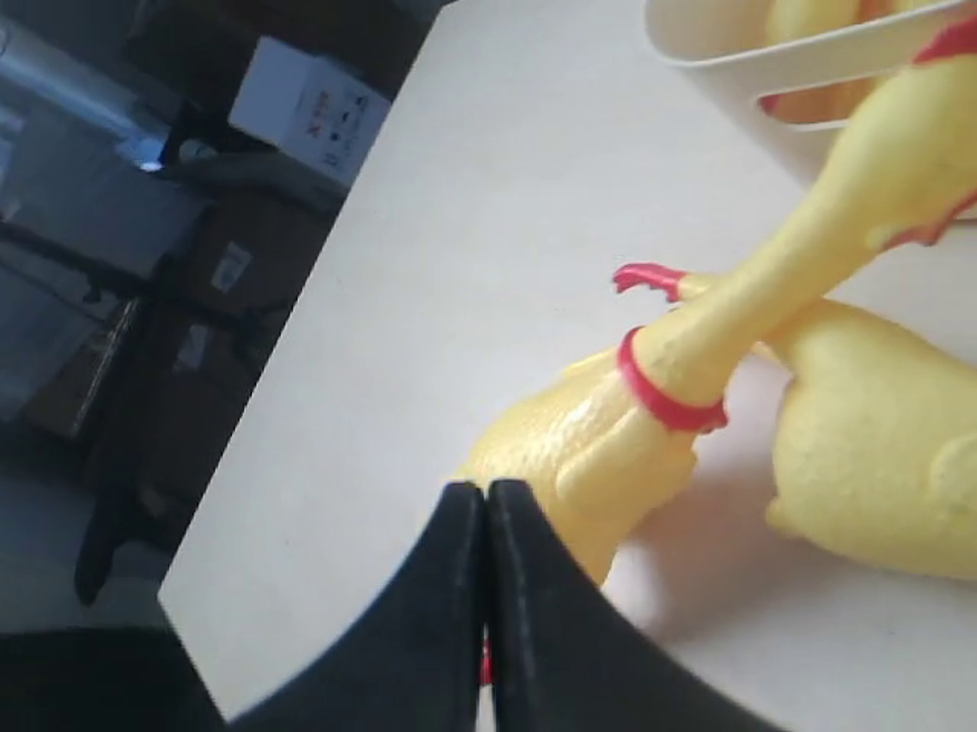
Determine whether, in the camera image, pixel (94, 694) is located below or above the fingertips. Below.
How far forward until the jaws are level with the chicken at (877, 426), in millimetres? 103 millimetres.
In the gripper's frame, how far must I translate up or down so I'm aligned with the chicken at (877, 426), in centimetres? Down by 3.5 centimetres.
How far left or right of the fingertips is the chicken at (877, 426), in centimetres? Right by 12.0 centimetres.
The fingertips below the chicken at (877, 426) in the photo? Yes.
